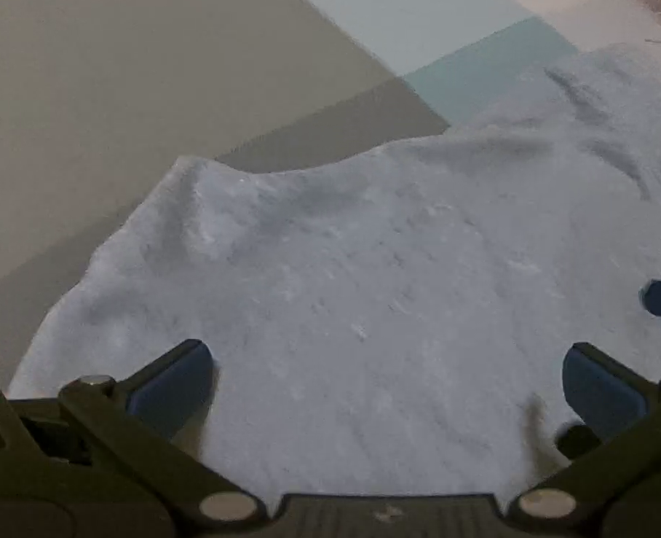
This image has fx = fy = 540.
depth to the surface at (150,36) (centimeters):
24.5
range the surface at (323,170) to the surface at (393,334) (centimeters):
6.5
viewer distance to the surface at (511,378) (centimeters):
19.0
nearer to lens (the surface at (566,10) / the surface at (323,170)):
surface at (323,170)
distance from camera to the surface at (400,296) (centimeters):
19.5
